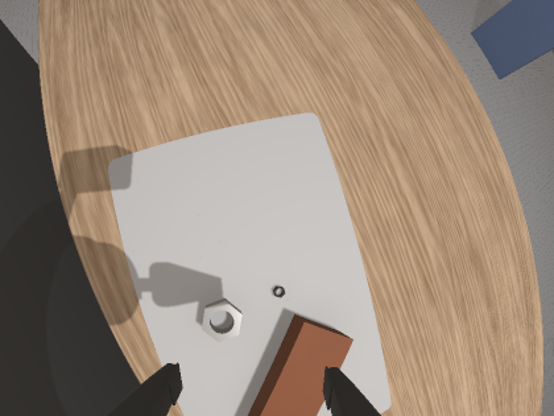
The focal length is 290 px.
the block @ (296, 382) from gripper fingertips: 122 mm.
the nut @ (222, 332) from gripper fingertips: 122 mm.
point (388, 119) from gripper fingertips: 303 mm.
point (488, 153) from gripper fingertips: 432 mm.
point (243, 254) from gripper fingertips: 145 mm.
